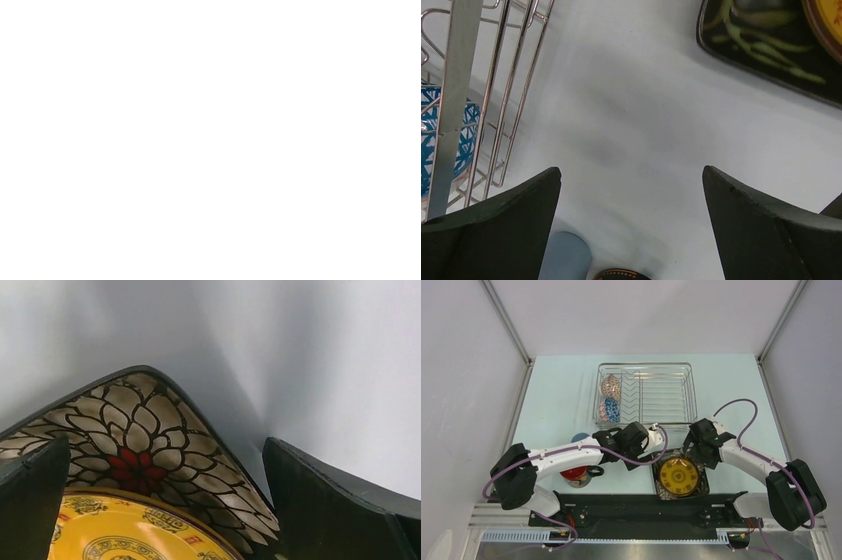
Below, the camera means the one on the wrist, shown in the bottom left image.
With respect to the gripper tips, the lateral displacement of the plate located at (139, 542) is 1 centimetre to the left.
